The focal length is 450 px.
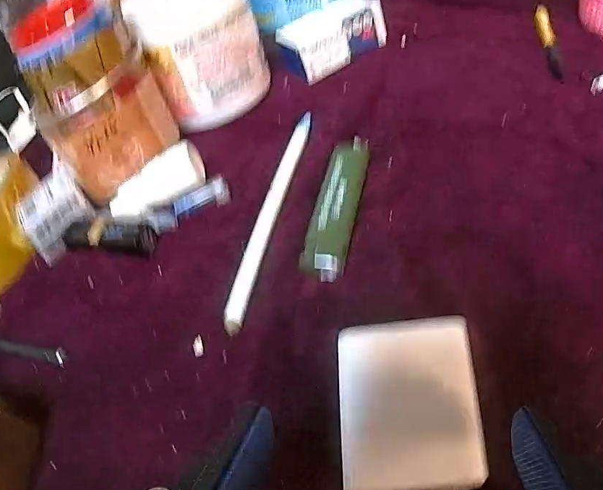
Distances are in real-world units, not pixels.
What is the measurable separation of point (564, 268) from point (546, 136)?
0.310 feet

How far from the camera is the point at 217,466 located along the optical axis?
0.085 metres

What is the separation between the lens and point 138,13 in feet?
0.775

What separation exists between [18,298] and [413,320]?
256 millimetres

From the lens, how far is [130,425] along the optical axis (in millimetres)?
179

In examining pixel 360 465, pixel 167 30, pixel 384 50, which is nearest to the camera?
pixel 360 465

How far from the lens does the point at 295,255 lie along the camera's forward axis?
0.211m

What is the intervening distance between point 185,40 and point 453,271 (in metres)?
0.213

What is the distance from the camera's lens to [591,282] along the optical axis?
0.530ft

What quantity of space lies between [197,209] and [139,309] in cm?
6.7

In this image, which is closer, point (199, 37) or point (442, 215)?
point (442, 215)

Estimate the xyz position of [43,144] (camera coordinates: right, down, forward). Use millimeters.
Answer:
(-267, -105, 389)

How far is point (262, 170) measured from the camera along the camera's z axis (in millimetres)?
259

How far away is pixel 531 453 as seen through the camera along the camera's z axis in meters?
0.084

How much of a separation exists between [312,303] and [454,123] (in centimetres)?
14.0

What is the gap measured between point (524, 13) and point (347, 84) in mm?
192

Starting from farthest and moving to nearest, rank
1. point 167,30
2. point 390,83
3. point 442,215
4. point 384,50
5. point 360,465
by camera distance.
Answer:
point 384,50 → point 390,83 → point 167,30 → point 442,215 → point 360,465

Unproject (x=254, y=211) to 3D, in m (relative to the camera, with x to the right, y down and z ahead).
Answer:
(-0.026, -0.018, 0.239)

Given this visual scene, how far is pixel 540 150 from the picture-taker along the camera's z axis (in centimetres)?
21.6

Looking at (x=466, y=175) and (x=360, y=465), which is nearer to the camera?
(x=360, y=465)

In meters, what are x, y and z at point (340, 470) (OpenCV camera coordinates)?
(0.011, 0.081, 0.145)

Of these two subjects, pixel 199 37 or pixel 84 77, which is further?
pixel 199 37

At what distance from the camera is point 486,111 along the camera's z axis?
246mm
